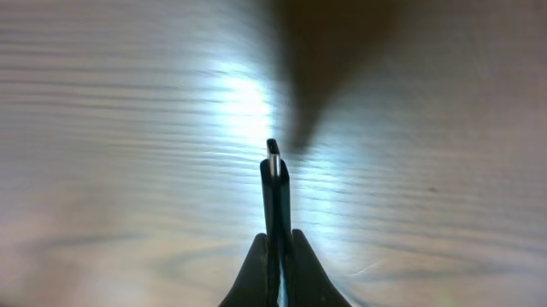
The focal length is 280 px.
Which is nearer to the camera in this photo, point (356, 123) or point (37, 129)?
point (356, 123)

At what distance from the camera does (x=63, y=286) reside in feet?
0.72

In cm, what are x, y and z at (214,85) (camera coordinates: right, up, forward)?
(-1.8, 2.1, 8.9)

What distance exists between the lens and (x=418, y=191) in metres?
0.11

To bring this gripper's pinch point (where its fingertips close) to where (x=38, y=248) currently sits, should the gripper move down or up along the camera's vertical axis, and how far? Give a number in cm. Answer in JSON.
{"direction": "down", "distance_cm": 2.9}

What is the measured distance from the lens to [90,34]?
8.4 cm

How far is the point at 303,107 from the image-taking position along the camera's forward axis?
0.09 meters

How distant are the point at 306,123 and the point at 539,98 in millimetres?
67

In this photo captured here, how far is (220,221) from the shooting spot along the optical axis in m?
0.14

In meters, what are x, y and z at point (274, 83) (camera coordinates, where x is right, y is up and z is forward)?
(0.001, 0.021, 0.086)

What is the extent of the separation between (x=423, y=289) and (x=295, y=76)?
0.476 ft

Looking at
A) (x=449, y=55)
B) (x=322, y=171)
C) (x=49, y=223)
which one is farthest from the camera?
(x=49, y=223)

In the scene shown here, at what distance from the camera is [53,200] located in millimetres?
143

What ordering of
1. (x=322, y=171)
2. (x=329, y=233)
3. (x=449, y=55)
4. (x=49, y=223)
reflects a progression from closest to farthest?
(x=449, y=55) → (x=322, y=171) → (x=329, y=233) → (x=49, y=223)

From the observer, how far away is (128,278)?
19.3 centimetres

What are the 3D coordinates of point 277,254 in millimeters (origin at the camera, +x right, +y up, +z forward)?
(2, -29, 79)

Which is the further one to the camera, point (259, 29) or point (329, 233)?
point (329, 233)

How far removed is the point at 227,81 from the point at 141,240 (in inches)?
4.67

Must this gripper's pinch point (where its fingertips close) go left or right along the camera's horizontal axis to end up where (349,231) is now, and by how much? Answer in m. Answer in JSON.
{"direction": "right", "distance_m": 0.037}

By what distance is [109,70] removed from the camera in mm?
91

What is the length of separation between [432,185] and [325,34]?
2.79 inches

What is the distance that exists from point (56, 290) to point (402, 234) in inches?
10.59

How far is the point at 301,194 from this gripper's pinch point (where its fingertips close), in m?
0.03

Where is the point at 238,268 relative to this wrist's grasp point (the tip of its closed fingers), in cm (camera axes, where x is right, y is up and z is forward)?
(-1.9, -3.4, 6.9)

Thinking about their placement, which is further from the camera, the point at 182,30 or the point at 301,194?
the point at 301,194

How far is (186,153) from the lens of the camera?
110 mm

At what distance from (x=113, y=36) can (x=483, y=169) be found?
0.428 ft
